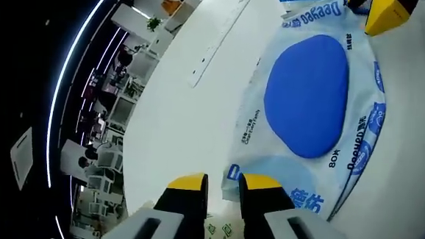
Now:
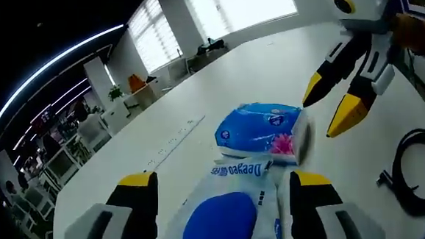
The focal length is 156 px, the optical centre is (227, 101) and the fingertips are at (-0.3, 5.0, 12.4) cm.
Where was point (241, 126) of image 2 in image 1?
out of view
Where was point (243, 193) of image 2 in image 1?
[327, 36]
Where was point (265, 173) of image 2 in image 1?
[346, 11]
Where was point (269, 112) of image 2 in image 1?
out of view
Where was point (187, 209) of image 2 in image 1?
[264, 69]
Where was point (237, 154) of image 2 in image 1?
[304, 3]
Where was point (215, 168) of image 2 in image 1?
[285, 23]
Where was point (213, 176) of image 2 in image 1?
[285, 28]
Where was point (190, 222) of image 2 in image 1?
[270, 82]
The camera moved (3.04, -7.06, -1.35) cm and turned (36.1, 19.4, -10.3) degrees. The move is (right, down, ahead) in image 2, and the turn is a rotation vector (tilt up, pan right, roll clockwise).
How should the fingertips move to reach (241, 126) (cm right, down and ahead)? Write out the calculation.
Match in image 1: out of view, so can't triangulate
Estimated depth ~ 23.4 cm
Right of the camera = (x - centre x) * depth / focal length = (241 - 227) * 23.4 / 156 = 2.1 cm
Down from the camera = (y - centre y) * depth / focal length = (126 - 101) * 23.4 / 156 = 3.8 cm
From the fingertips = (right, down, depth) - fingertips = (2.1, 3.8, 23.4) - (-0.3, 5.0, 12.4) = (2.4, -1.2, 11.0) cm
Between the fingers? no
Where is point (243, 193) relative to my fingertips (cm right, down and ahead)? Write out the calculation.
Match in image 1: (327, 36)
Lens distortion: too large to triangulate
Estimated depth ~ 16.3 cm
Right of the camera ~ 1.9 cm
Down from the camera ~ 11.1 cm
From the fingertips = (right, down, depth) - fingertips = (1.9, 11.1, 16.3) - (-0.3, 5.0, 12.4) = (2.2, 6.1, 3.9) cm
Between the fingers? no
